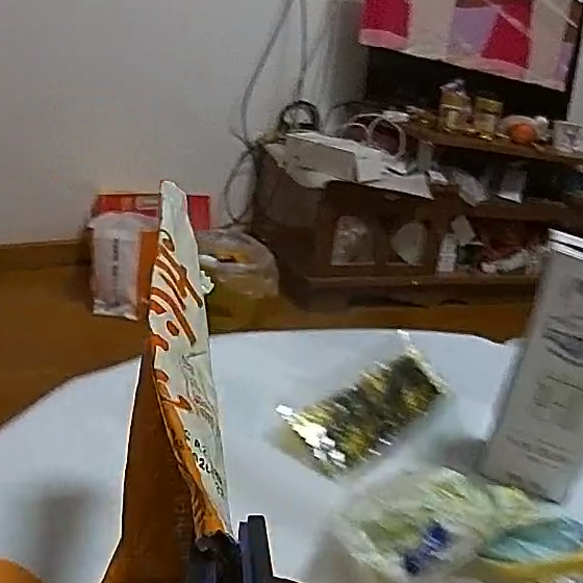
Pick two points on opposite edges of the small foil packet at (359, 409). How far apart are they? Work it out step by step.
True size ≈ 4.3 cm
Endpoints: (346, 383), (384, 454)
Size in the image = √((384 − 346)² + (454 − 383)²) = 81 px
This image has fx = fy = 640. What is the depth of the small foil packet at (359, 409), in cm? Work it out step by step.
Distance = focal length × true size ÷ size in the image = 640 × 4.3 ÷ 81 = 34.0 cm
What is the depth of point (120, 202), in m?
1.907
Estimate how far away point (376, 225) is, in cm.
178.9
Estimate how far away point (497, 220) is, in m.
1.950
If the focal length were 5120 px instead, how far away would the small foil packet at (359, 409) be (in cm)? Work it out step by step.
Distance = focal length × true size ÷ size in the image = 5120 × 4.3 ÷ 81 = 271.8 cm
